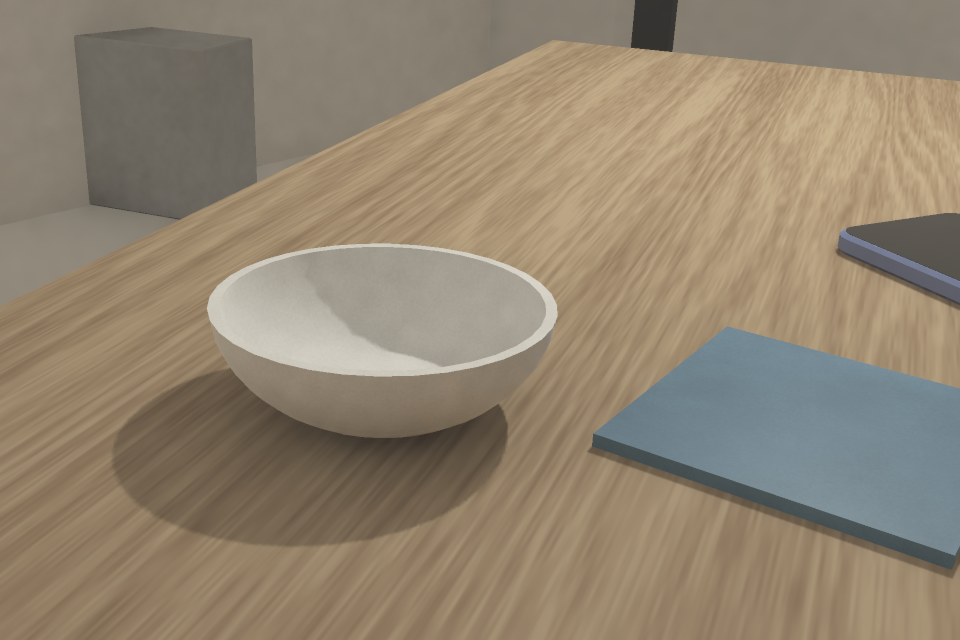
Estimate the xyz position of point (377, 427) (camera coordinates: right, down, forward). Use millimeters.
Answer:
(-24, 26, 271)

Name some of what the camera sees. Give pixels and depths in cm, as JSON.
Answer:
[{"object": "bowl", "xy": [382, 332], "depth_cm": 33.6}]

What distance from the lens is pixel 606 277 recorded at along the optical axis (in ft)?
1.335

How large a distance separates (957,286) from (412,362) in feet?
0.650

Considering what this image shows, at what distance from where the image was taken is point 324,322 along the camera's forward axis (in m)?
0.332

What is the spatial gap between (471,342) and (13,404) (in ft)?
0.408

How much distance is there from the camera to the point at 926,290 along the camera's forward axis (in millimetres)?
408

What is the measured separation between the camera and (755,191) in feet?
1.697

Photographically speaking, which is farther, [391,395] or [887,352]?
[887,352]

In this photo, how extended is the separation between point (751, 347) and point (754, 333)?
21 millimetres

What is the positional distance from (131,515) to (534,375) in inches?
4.85

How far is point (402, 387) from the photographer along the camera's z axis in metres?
0.261

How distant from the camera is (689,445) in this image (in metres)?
0.288

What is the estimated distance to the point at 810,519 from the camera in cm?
26.4

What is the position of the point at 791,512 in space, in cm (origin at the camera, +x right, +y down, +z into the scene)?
(7.3, 4.5, 26.6)

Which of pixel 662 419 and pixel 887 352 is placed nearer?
pixel 662 419

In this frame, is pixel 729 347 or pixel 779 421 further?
pixel 729 347

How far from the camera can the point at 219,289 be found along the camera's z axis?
0.302 metres
